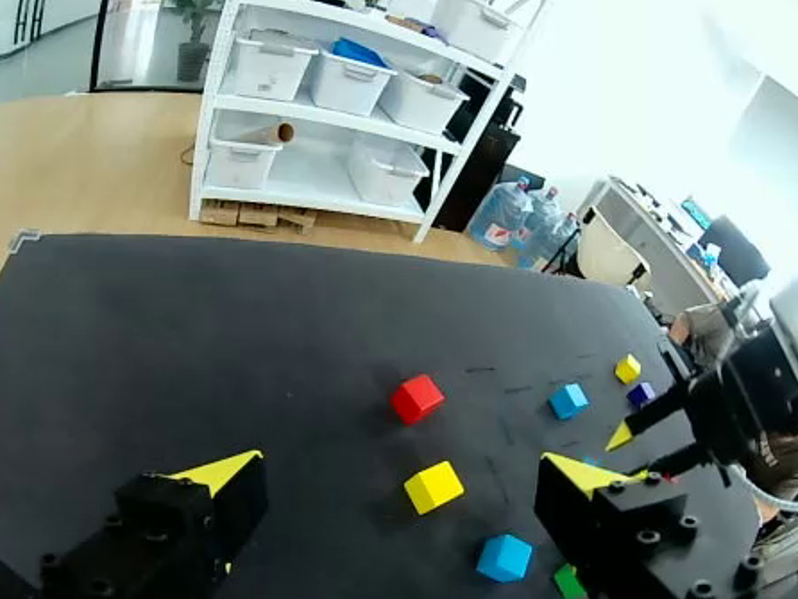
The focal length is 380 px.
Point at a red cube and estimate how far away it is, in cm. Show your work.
Position in the image: (415, 397)
Edge pixels: (398, 412), (433, 385)
Apparent size = √((433 − 398)² + (412 − 385)²) = 44 px
Real size ≈ 3.9 cm
Distance = focal length × real size / apparent size = 380 × 3.9 / 44 = 33.7 cm
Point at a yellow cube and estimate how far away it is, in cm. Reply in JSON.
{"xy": [432, 487], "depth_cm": 26.6}
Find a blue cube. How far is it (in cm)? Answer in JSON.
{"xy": [503, 558], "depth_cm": 24.2}
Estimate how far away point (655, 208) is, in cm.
219.4
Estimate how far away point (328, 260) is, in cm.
43.5
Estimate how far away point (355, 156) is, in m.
1.730
